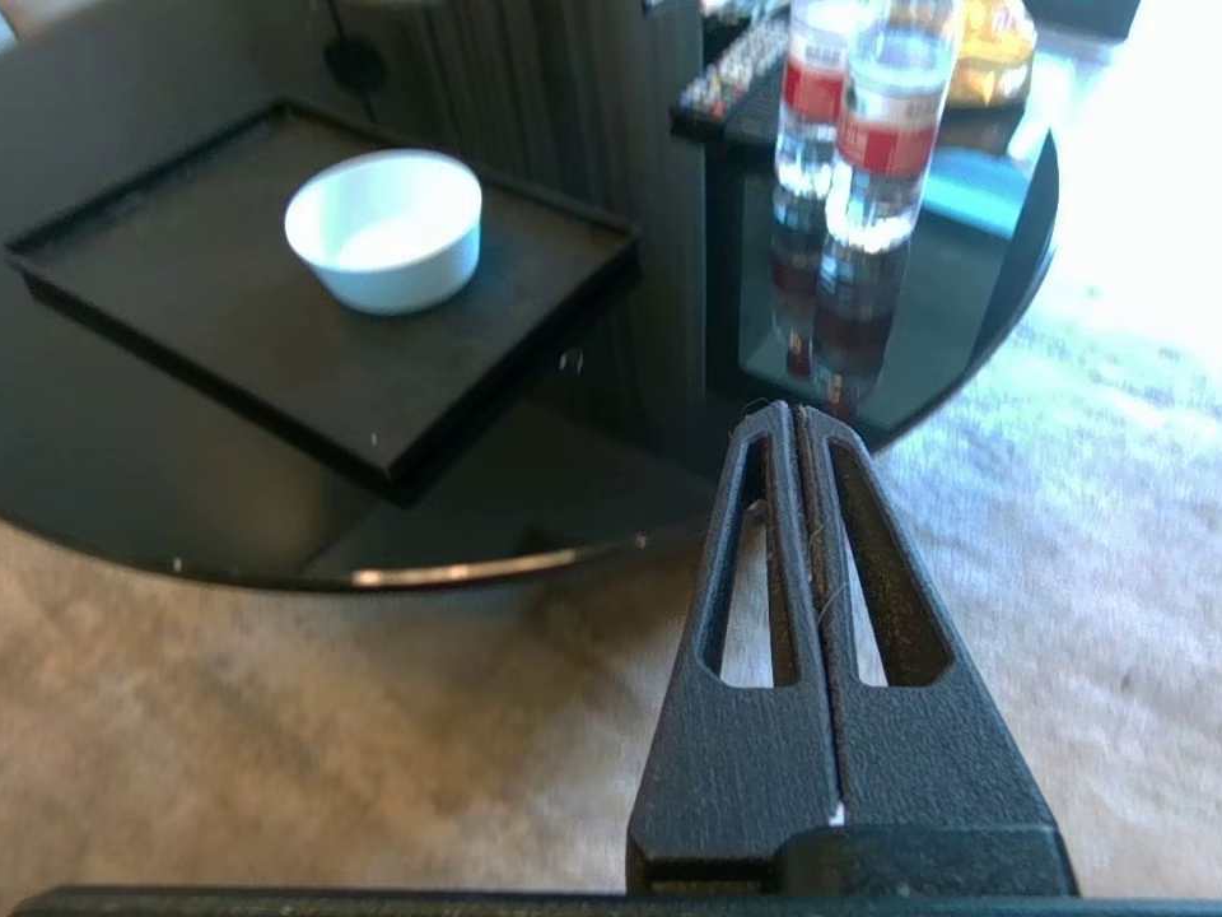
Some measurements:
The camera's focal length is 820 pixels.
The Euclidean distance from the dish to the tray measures 133 millimeters.
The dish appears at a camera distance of 565 millimeters.
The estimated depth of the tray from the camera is 542 millimeters.
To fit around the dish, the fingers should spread 122 millimeters.
